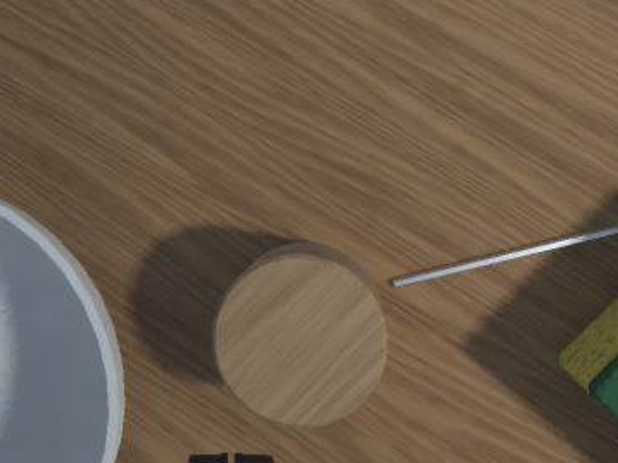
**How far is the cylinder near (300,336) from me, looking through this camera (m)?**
around 0.242 m

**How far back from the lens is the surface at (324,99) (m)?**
around 0.274 m

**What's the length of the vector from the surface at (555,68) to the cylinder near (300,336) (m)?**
around 0.121 m

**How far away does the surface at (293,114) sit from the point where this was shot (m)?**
around 0.275 m

